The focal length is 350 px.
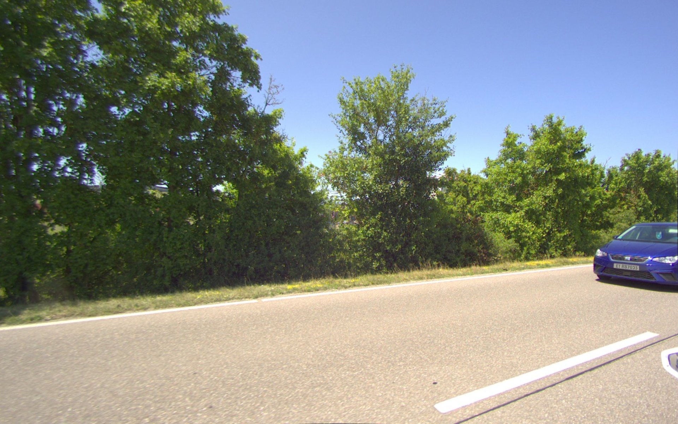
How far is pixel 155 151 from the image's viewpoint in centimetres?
709

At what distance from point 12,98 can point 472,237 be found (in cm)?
1310

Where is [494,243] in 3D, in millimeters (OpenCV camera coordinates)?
(5780, 1039, 13104)

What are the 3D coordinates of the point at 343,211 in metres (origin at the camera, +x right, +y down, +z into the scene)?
(0.05, -0.12, 12.33)

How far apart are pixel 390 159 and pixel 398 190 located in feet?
3.15

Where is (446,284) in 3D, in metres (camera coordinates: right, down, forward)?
(2.27, 1.44, 7.48)

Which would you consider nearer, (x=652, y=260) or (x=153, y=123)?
(x=153, y=123)

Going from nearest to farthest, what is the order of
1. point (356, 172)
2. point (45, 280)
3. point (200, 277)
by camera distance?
point (45, 280)
point (200, 277)
point (356, 172)

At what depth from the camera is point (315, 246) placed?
9511mm

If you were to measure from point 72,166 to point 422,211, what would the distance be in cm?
927

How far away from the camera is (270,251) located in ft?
29.9

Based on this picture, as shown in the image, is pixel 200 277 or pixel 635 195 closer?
pixel 200 277

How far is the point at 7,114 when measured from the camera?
22.7 ft

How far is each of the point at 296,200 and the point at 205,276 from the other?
3523mm

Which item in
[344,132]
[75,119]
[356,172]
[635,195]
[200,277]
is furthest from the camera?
[635,195]

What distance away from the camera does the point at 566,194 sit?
14603 millimetres

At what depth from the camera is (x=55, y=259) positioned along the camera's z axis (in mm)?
7108

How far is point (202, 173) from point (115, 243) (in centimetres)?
240

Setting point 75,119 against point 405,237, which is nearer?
point 75,119

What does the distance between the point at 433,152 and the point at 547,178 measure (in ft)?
24.2

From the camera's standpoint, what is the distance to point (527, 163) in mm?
15224

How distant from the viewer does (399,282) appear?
24.6 ft

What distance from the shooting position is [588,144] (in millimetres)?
15357
